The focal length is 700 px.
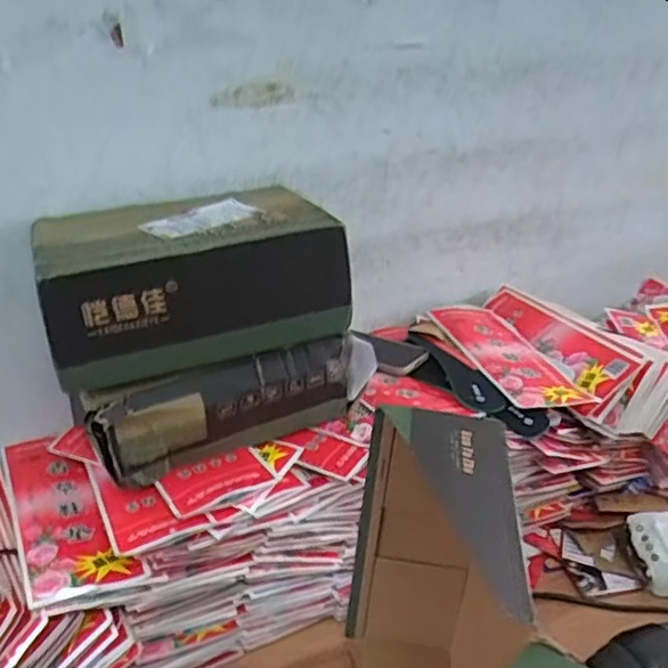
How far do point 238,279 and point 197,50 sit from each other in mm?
320

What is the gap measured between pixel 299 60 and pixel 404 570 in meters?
0.65

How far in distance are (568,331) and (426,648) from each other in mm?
507

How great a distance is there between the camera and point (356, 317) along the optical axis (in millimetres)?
1159

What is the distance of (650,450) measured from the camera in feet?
3.34

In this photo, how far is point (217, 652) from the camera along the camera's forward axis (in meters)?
0.81

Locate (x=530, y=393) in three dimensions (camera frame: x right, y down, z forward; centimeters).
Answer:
(25.4, 7.7, 89.7)

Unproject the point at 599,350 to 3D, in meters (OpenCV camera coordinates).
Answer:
(0.385, 0.024, 1.010)

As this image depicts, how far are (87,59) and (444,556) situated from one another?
687mm

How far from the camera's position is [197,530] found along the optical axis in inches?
28.69

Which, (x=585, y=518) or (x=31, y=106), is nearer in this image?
(x=31, y=106)

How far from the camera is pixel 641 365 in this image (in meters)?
0.96

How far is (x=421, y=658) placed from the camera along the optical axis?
0.81 metres

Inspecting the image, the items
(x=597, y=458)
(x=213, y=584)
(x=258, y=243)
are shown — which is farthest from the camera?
(x=597, y=458)

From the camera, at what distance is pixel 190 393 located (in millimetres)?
739

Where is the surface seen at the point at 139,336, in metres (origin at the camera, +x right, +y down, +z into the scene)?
(-0.194, 0.003, 0.696)

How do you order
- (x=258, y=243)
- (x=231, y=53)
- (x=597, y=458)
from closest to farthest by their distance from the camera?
(x=258, y=243)
(x=231, y=53)
(x=597, y=458)

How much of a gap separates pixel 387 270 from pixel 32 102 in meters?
0.55

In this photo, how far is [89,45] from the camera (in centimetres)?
78.5

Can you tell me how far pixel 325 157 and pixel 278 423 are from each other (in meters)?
0.39

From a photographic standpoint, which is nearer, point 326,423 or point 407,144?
point 326,423

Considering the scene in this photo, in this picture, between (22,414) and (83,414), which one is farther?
(22,414)

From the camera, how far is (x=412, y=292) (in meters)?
1.14
